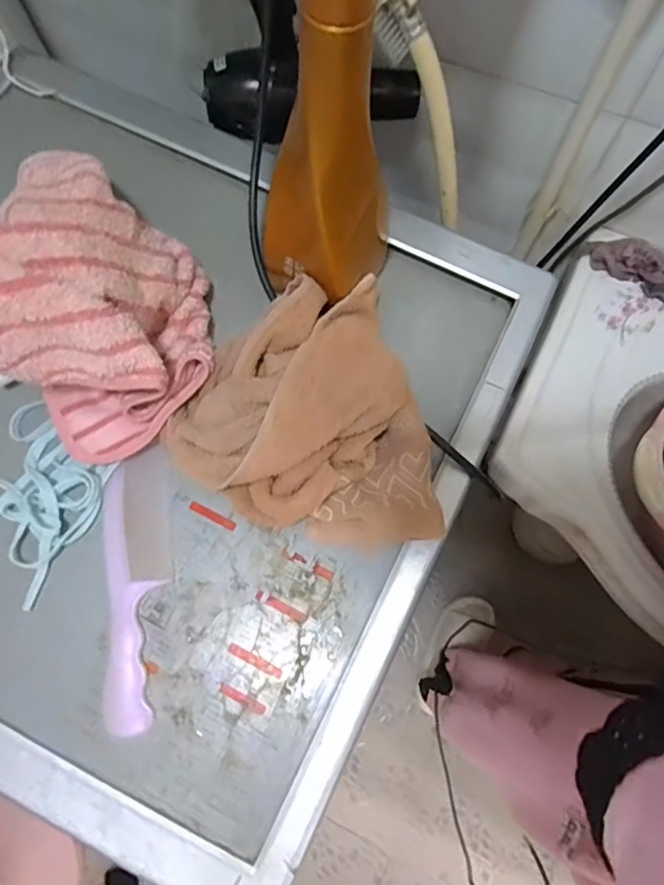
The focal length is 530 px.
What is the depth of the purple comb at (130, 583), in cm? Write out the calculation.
Edges: (138, 456), (136, 735)
Real span: about 20.8 cm
Span in pixels = sqrt((138 - 136)^2 + (735 - 456)^2) = 279 px
Distance = focal length * real span / span in pixels = 530 * 20.8 / 279 = 39.5 cm
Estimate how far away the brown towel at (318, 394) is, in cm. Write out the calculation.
Edges: (160, 435), (429, 437)
Real span: about 20.7 cm
Span in pixels = sqrt((429 - 160)^2 + (437 - 435)^2) = 269 px
Distance = focal length * real span / span in pixels = 530 * 20.7 / 269 = 40.8 cm
